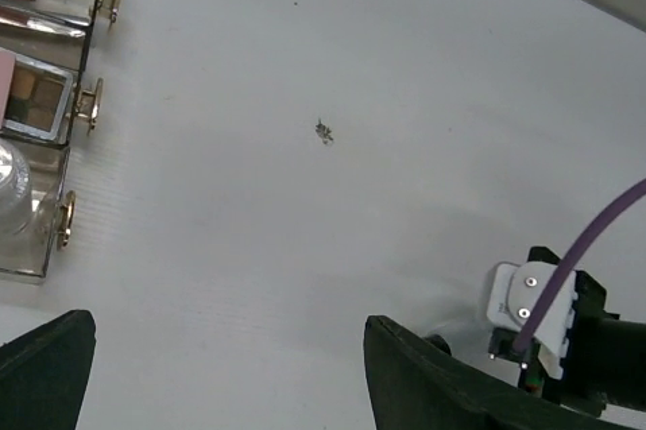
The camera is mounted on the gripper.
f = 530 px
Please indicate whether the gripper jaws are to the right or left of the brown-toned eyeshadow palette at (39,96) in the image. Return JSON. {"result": "right"}
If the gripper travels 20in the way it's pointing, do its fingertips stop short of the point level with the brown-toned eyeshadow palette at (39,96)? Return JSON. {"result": false}
